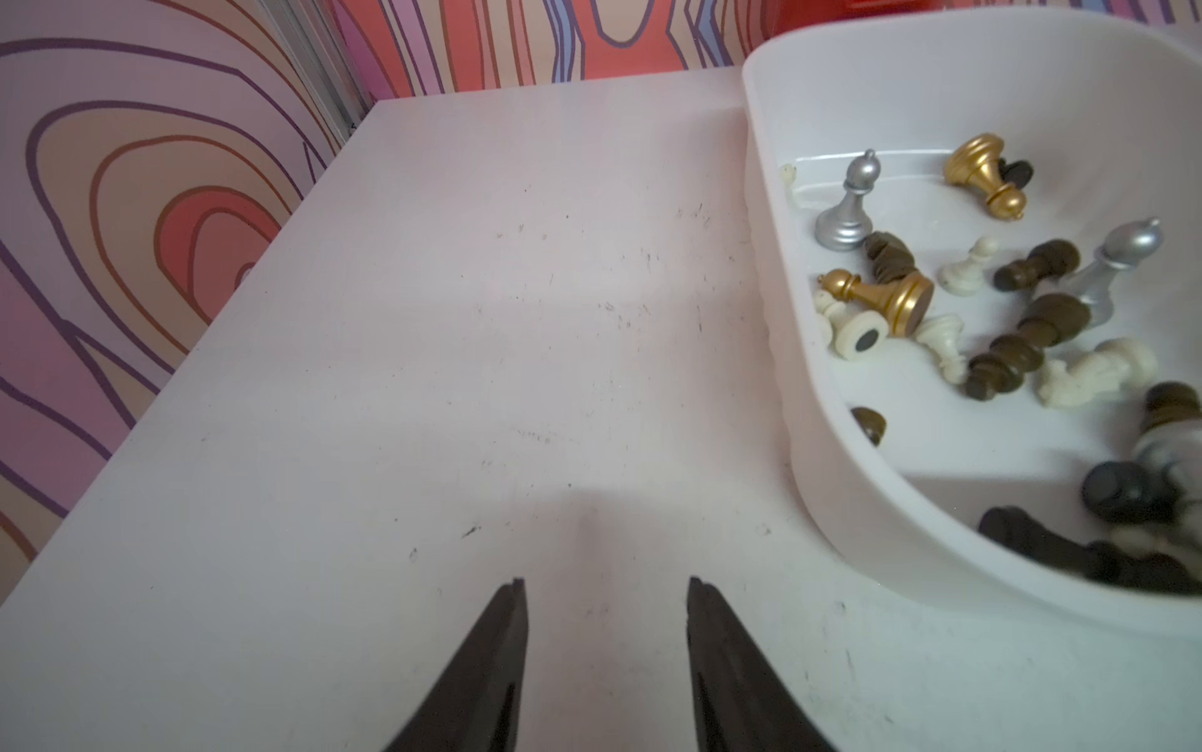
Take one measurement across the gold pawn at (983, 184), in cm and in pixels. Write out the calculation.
Physical span ~ 3.9 cm
Endpoints: (967, 142), (997, 218)
Span in pixels = sqrt((997 - 967)**2 + (218 - 142)**2) = 82 px
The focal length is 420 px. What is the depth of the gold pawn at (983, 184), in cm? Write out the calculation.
Distance from the camera = focal length * physical span / span in pixels = 420 * 3.9 / 82 = 20.0 cm
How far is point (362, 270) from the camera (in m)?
0.252
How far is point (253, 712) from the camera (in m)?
0.133
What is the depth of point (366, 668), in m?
0.136
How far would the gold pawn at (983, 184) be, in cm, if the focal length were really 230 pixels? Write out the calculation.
Distance from the camera = focal length * physical span / span in pixels = 230 * 3.9 / 82 = 10.9 cm
